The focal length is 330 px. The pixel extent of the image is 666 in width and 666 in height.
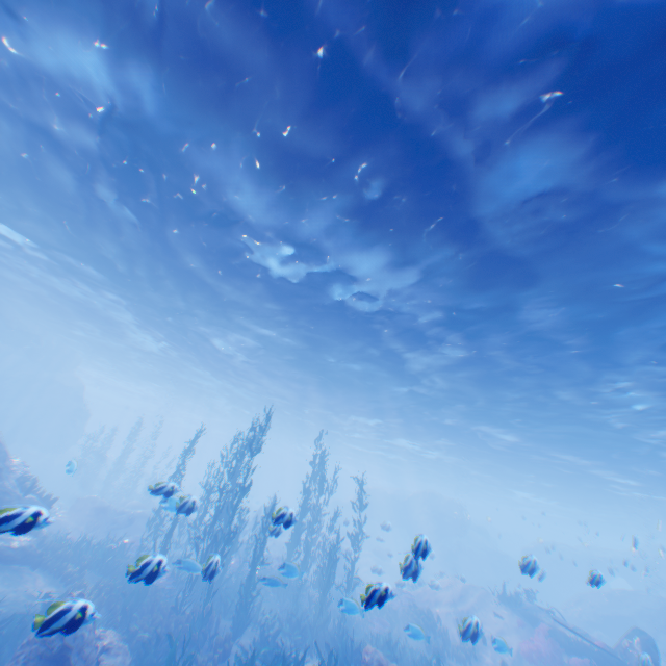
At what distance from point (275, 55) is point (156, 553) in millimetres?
9278

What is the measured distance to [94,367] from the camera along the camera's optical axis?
42281mm

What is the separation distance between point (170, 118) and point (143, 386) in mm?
44885

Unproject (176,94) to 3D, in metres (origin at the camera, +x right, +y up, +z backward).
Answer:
(-3.59, 5.47, -7.63)

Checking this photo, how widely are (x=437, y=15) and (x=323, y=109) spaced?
8.53 feet

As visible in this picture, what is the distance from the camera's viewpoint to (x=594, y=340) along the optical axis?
457 inches

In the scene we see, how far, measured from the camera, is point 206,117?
26.1 ft

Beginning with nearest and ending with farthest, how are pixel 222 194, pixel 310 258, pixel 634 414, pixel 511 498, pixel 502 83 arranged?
pixel 502 83, pixel 222 194, pixel 310 258, pixel 634 414, pixel 511 498

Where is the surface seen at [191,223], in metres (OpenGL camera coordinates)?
(-4.92, 3.83, -11.61)

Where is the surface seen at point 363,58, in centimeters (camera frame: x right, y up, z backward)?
(56, 503, -611)

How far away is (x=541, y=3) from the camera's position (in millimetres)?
4945

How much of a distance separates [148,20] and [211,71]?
1.30 metres

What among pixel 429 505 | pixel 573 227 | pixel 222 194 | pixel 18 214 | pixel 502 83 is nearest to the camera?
pixel 502 83

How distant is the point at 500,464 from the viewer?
104 ft

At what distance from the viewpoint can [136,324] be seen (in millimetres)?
22766

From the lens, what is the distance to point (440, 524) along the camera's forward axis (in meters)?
38.4

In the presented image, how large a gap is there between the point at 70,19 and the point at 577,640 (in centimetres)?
2764

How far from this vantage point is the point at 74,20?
268 inches

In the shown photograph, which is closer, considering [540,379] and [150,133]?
[150,133]

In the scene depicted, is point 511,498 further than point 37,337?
Yes

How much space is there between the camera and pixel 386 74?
6.24 metres

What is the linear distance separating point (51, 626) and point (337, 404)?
23.9m

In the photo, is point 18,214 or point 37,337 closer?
point 18,214
